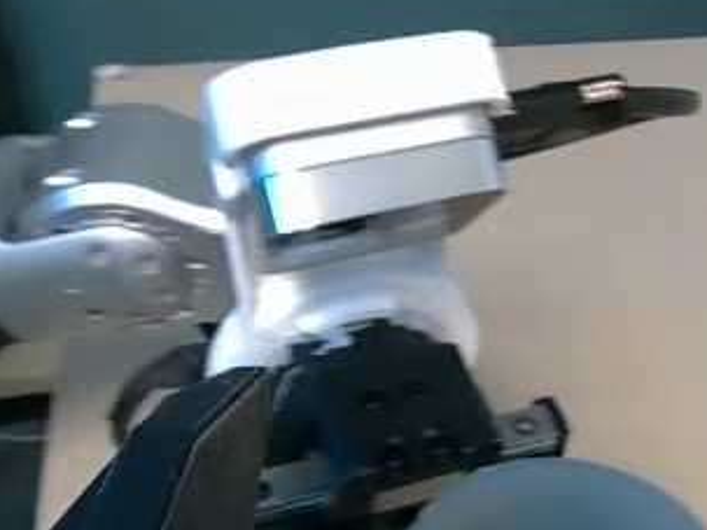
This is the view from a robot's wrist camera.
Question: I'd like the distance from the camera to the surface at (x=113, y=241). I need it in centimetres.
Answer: 26.2

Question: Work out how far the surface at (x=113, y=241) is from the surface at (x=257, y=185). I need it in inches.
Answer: 4.2

